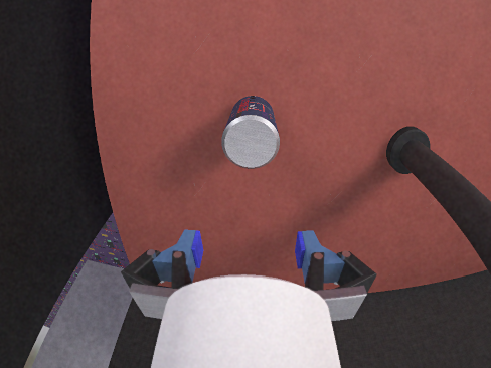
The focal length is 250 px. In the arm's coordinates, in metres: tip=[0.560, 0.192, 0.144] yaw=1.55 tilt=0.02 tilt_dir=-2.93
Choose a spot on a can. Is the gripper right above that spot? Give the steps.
Can: pixel (251, 134)
Going straight down, the gripper lands at: (252, 144)
Offset right in the image ≈ -0.002 m
Offset up in the image ≈ 0.013 m
Image right, in the arm's axes = (cos(yaw), sin(yaw)) = (cos(1.55), sin(1.55)) = (0.021, 1.000)
Image up, in the arm's axes = (-sin(yaw), cos(yaw)) = (-1.000, 0.021)
Move = offset right · image right + offset up · image up = -0.002 · (0.021, 1.000) + 0.013 · (-1.000, 0.021) = (-0.013, -0.002) m
Target = tip + move = (0.560, 0.192) + (-0.013, -0.002) = (0.547, 0.190) m
Length of the move = √((-0.013)² + (-0.002)²) = 0.013 m
Lined up (within 0.02 m)? 0.013 < 0.02, so yes
